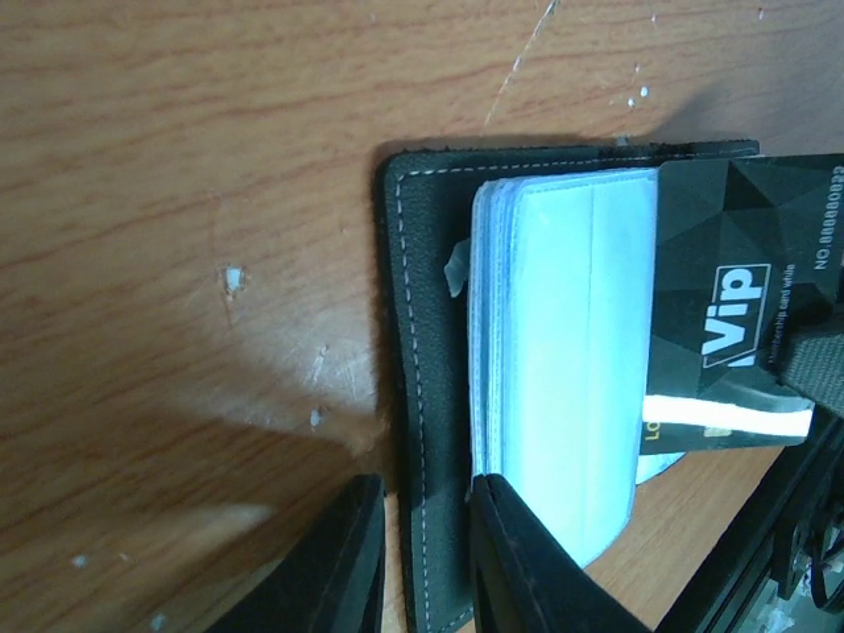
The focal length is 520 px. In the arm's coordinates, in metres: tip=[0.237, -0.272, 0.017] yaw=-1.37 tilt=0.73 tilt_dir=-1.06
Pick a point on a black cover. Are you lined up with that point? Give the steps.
Black cover: at (426, 187)
Spot straight below the gripper: (408, 495)
Gap right in the image ≈ 0.005 m
Gap up in the image ≈ 0.057 m
Image right, in the arm's axes = (cos(yaw), sin(yaw)) = (cos(-1.37), sin(-1.37)) = (0.199, -0.980)
Image up, in the arm's axes = (-sin(yaw), cos(yaw)) = (0.980, 0.199)
Move = gap right × image right + gap up × image up = 0.005 × (0.199, -0.980) + 0.057 × (0.980, 0.199) = (0.057, 0.006) m
Target = tip + move = (0.237, -0.272) + (0.057, 0.006) = (0.294, -0.266) m
Length of the move = √(0.057² + 0.006²) = 0.057 m
Lined up (within 0.02 m)? 0.057 ≥ 0.02, so no
